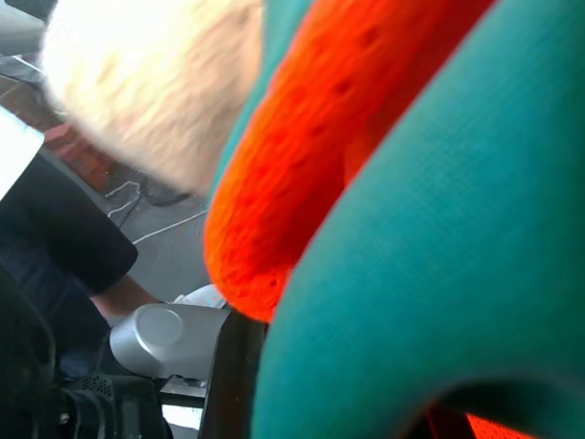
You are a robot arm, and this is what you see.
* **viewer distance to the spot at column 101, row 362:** 37.8 centimetres.
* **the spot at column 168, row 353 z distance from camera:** 40.9 centimetres.
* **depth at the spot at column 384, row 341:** 4.8 centimetres.
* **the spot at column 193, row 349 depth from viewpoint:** 43.0 centimetres.
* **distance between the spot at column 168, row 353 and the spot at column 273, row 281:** 39.4 centimetres.
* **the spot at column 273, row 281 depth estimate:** 6.4 centimetres.
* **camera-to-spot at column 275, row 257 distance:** 6.1 centimetres.
